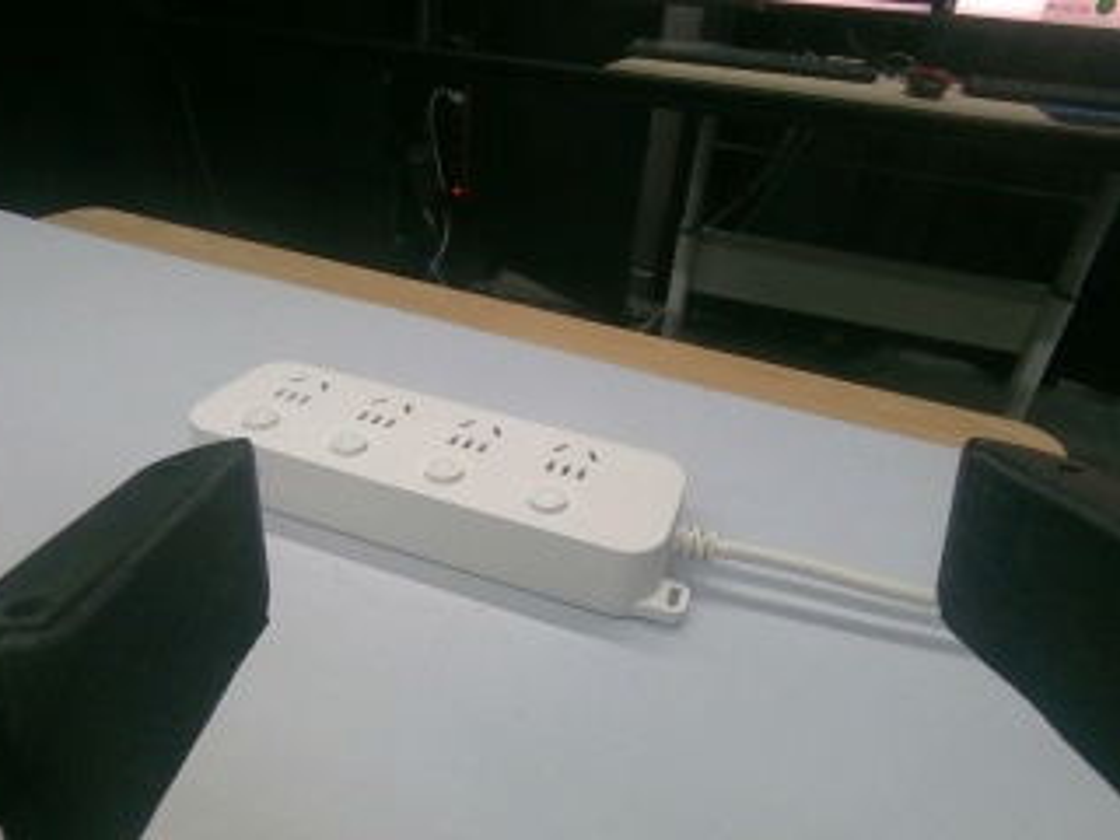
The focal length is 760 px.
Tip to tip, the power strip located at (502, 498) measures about 19.3 cm.
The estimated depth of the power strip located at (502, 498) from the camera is 28.1 cm.
